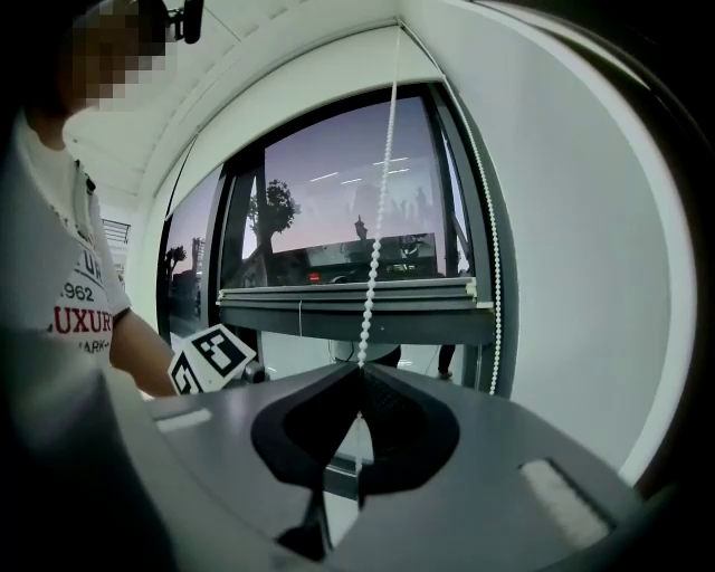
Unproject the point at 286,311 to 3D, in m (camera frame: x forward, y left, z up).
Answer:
(0.425, 0.200, -0.077)

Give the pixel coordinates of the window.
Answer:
(334,201)

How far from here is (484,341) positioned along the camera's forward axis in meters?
0.287

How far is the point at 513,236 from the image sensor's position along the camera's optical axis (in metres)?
0.242

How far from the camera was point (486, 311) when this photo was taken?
0.291 meters

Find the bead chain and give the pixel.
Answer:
[382,212]

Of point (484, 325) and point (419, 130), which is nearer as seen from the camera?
point (484, 325)

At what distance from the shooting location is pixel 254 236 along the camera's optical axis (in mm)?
535

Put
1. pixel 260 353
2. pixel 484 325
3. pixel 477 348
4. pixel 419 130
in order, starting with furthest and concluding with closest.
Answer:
pixel 260 353, pixel 419 130, pixel 477 348, pixel 484 325

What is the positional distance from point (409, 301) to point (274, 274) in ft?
1.305

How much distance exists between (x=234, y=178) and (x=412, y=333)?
34.64 inches

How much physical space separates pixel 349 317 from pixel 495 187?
41.1 cm

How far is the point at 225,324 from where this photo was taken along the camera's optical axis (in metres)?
0.545

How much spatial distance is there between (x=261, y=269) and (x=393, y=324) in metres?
0.438

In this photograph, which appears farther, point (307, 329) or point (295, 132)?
point (295, 132)

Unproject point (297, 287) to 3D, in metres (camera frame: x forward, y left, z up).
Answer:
(0.420, 0.165, -0.014)

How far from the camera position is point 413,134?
0.466 meters

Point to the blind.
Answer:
[373,266]

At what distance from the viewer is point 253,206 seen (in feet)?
1.867

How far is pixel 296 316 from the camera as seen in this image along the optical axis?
414mm
